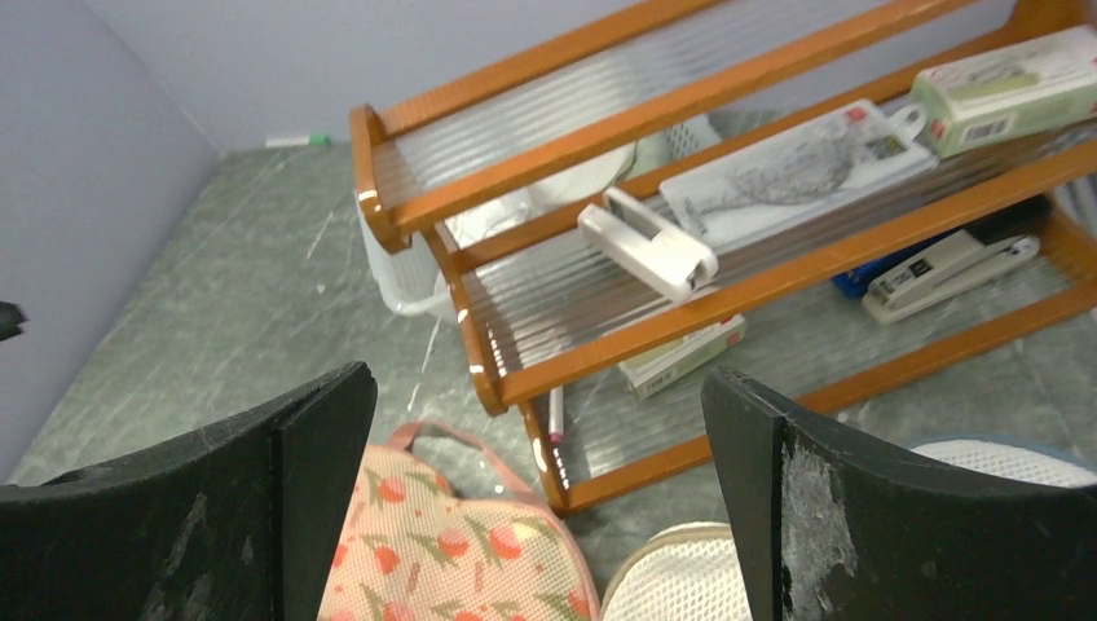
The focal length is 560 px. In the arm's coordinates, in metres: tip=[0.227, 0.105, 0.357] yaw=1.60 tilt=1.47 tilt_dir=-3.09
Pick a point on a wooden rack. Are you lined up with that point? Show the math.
Wooden rack: at (992, 177)
Where the gripper would land if lowered straight down: (643, 548)
Error right in the picture ≈ 0.263 m
Error up in the picture ≈ 0.224 m
Picture right, in the arm's axes = (cos(yaw), sin(yaw)) = (cos(1.60), sin(1.60)) = (-0.029, 1.000)
Picture up, in the arm's axes = (-sin(yaw), cos(yaw)) = (-1.000, -0.029)
Move = error right * picture right + error up * picture up = 0.263 * (-0.029, 1.000) + 0.224 * (-1.000, -0.029) = (-0.232, 0.257) m
New position = tip + move = (0.227, 0.105) + (-0.232, 0.257) = (-0.005, 0.362) m
Distance to move = sqrt((-0.232)^2 + 0.257^2) = 0.346 m
Lined up (within 0.02 m)? 0.346 >= 0.02, so no
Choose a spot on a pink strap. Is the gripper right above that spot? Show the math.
Pink strap: at (405, 434)
Where the gripper would land if lowered straight down: (643, 548)
Error right in the picture ≈ -0.239 m
Error up in the picture ≈ 0.139 m
Picture right, in the arm's axes = (cos(yaw), sin(yaw)) = (cos(1.60), sin(1.60)) = (-0.029, 1.000)
Picture up, in the arm's axes = (-sin(yaw), cos(yaw)) = (-1.000, -0.029)
Move = error right * picture right + error up * picture up = -0.239 * (-0.029, 1.000) + 0.139 * (-1.000, -0.029) = (-0.132, -0.243) m
New position = tip + move = (0.227, 0.105) + (-0.132, -0.243) = (0.095, -0.138) m
Distance to move = sqrt((-0.132)^2 + (-0.243)^2) = 0.277 m
Lined up (within 0.02 m)? 0.277 >= 0.02, so no
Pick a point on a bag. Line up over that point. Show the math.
Bag: at (446, 556)
Where the gripper would land if lowered straight down: (643, 548)
Error right in the picture ≈ -0.164 m
Error up in the picture ≈ 0.017 m
Picture right, in the arm's axes = (cos(yaw), sin(yaw)) = (cos(1.60), sin(1.60)) = (-0.029, 1.000)
Picture up, in the arm's axes = (-sin(yaw), cos(yaw)) = (-1.000, -0.029)
Move = error right * picture right + error up * picture up = -0.164 * (-0.029, 1.000) + 0.017 * (-1.000, -0.029) = (-0.012, -0.164) m
New position = tip + move = (0.227, 0.105) + (-0.012, -0.164) = (0.215, -0.059) m
Distance to move = sqrt((-0.012)^2 + (-0.164)^2) = 0.164 m
Already lined up (within 0.02 m)? 0.164 >= 0.02, so no
